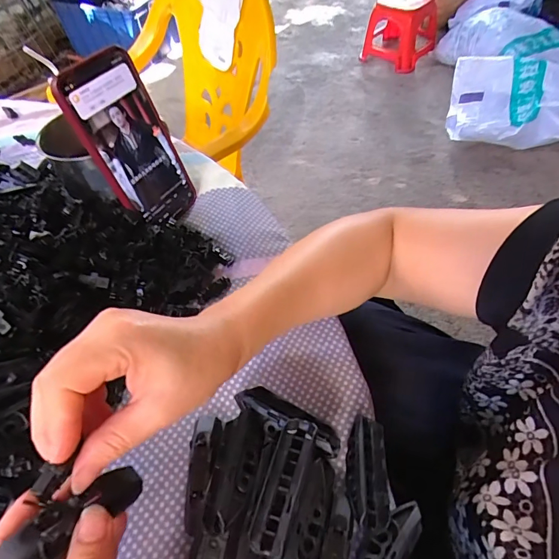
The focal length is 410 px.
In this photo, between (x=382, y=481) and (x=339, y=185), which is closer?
(x=382, y=481)

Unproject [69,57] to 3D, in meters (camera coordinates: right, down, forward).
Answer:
(-0.839, -0.887, 1.639)

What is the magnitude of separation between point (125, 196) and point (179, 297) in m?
0.107

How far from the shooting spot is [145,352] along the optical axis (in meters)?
0.209

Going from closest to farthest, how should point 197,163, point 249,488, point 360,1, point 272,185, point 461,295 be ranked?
point 249,488, point 461,295, point 197,163, point 272,185, point 360,1

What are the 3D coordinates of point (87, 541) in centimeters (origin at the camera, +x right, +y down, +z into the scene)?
(-9.1, 12.5, 19.5)

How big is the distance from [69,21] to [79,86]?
152.8 cm

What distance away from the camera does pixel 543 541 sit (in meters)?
0.239

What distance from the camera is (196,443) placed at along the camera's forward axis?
28.0cm

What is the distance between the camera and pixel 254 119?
2.581 feet

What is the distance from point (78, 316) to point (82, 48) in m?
1.658

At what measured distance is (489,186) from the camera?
1629 mm

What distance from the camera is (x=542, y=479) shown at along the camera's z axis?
0.842ft

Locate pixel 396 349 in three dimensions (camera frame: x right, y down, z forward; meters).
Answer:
(0.120, 0.071, 0.418)

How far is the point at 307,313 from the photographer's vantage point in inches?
12.36

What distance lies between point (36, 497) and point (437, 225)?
324 millimetres

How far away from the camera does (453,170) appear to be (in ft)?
5.503

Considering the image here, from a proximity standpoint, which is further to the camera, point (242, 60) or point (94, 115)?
point (242, 60)

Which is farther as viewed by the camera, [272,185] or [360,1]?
[360,1]

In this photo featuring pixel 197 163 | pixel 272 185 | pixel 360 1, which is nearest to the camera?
pixel 197 163

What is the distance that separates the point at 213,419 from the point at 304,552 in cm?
10.9

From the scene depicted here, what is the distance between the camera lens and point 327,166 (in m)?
1.604

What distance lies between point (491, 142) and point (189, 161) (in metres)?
1.735
